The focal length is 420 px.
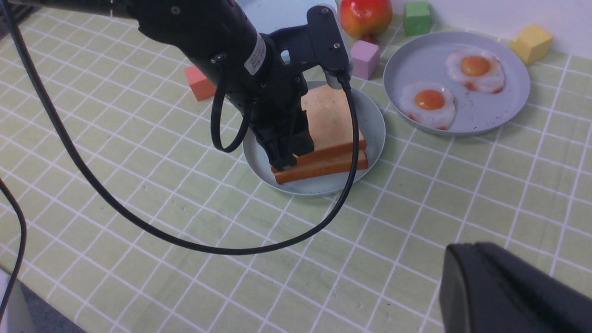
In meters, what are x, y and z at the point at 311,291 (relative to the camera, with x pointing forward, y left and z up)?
(0.452, -0.007, -0.127)

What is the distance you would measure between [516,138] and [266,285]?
13.95 inches

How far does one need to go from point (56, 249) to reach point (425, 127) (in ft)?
1.591

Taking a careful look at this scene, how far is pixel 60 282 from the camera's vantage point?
0.496m

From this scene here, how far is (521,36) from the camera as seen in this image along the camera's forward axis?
57.2 cm

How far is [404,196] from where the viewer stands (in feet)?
1.644

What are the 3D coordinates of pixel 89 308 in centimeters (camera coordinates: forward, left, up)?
(47.4, 24.2, -15.1)

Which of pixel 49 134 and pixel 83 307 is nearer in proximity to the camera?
pixel 83 307

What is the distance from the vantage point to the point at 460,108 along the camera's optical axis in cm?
55.7

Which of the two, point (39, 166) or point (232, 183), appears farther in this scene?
point (39, 166)

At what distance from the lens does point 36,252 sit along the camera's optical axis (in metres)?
0.523

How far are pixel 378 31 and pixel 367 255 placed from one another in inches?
13.43

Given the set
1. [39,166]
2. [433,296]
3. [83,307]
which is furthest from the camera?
[39,166]

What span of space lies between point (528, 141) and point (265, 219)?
13.32 inches

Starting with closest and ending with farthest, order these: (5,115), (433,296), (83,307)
(433,296) < (83,307) < (5,115)

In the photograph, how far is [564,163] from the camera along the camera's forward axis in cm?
49.9

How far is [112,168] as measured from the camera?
0.580 m

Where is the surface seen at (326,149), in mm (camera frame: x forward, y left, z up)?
(500, -25, 29)

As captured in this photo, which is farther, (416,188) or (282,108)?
(416,188)

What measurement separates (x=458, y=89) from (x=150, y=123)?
44.1 centimetres

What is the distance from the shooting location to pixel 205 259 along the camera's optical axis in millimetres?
488

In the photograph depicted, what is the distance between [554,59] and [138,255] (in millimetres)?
609

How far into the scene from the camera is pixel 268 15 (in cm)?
71.9
